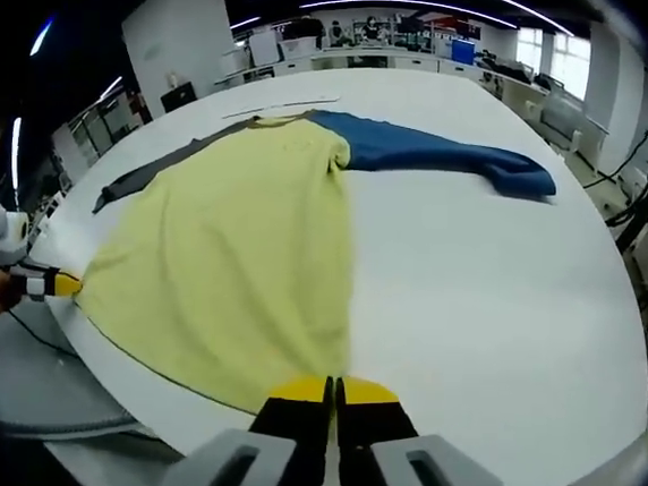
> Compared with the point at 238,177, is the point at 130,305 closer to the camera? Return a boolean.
True
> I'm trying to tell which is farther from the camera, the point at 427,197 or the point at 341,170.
point at 341,170
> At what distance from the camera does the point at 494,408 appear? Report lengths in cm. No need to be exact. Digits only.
8
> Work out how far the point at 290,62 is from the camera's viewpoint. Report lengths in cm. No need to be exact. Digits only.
183
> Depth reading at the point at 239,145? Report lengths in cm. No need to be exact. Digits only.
33
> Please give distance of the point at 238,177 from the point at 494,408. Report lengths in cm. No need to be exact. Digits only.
32
